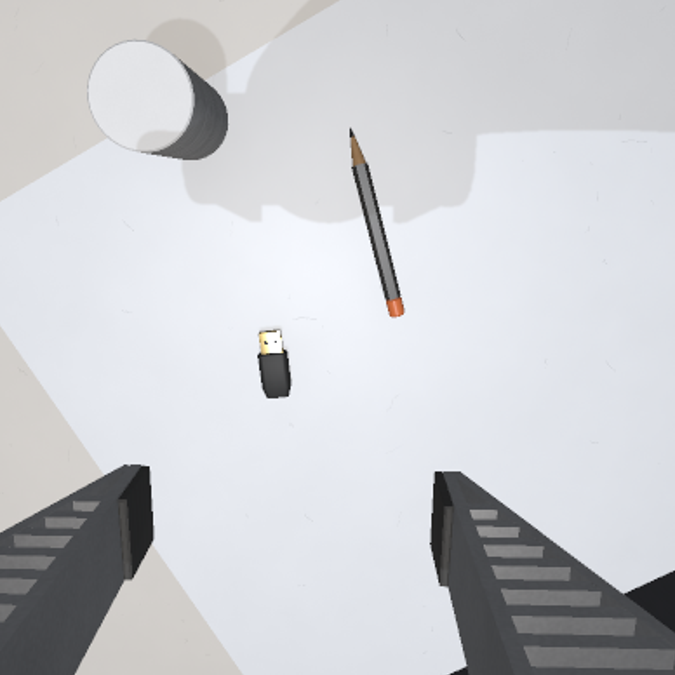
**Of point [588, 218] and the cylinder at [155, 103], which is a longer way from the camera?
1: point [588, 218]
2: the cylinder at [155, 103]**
1

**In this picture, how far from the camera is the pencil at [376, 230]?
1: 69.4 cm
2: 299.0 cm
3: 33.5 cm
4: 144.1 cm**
3

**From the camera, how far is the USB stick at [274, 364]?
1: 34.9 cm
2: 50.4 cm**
1

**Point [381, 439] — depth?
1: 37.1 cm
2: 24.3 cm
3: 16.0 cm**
1

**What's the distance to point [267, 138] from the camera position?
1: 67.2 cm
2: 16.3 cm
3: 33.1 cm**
3

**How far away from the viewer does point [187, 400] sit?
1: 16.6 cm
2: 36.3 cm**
2

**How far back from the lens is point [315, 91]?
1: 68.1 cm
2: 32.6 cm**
2

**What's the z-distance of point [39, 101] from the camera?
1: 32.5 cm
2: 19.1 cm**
1

